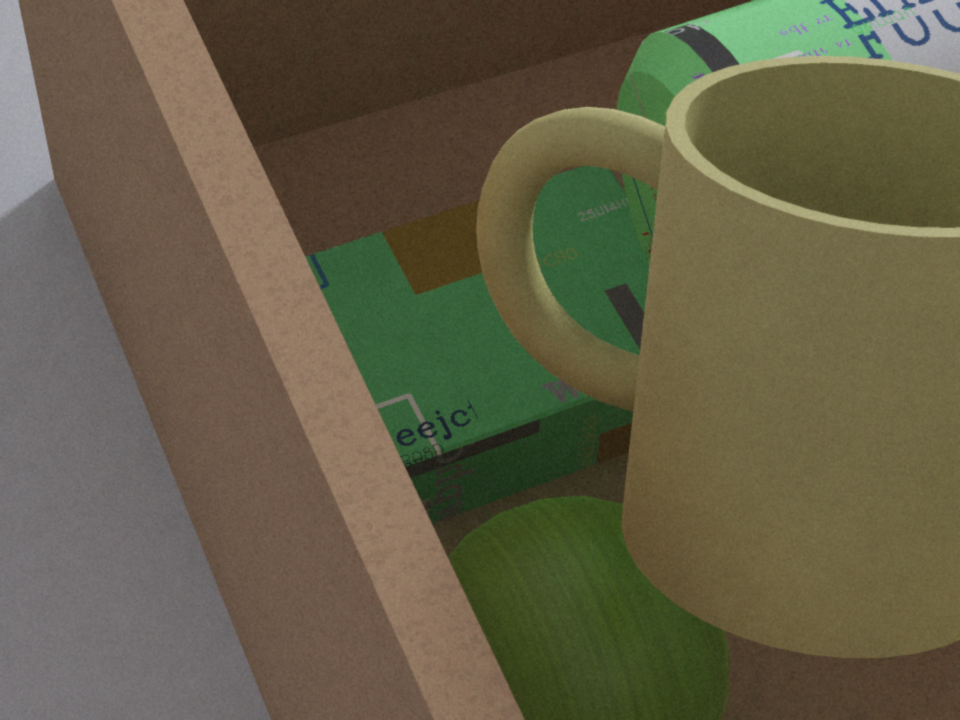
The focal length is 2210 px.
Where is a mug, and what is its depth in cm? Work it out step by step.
Pixel: (775, 344)
Edge pixels: (718, 71), (718, 627)
Apparent size = 627 − 71 = 556 px
True size ≈ 9.2 cm
Depth = focal length × true size / apparent size = 2210 × 9.2 / 556 = 36.6 cm
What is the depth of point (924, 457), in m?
0.338
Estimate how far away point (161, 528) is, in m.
0.517
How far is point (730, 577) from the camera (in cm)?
35.6
